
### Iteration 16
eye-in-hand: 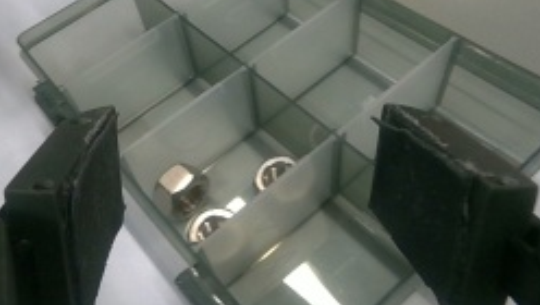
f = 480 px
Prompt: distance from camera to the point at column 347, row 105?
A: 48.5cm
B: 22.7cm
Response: B

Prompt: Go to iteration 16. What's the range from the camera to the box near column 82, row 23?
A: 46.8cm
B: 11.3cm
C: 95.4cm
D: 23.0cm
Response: D

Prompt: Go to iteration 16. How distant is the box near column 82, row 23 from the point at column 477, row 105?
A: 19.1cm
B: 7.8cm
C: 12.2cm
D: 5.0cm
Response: A


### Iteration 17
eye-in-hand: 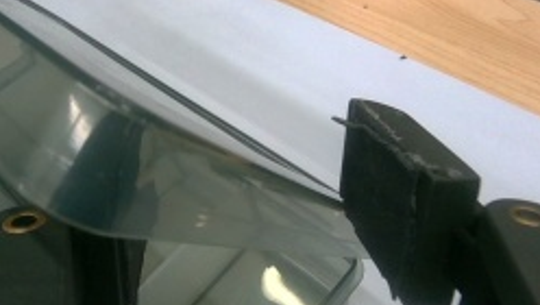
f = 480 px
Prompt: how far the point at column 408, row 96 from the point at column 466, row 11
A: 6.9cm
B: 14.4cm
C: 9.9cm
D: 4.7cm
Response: C

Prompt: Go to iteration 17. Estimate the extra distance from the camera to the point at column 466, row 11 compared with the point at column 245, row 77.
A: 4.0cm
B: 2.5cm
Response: A

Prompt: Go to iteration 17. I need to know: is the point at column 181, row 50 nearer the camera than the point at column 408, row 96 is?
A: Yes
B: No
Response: B

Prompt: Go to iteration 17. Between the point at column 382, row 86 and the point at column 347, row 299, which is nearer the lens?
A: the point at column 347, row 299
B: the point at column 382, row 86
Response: A

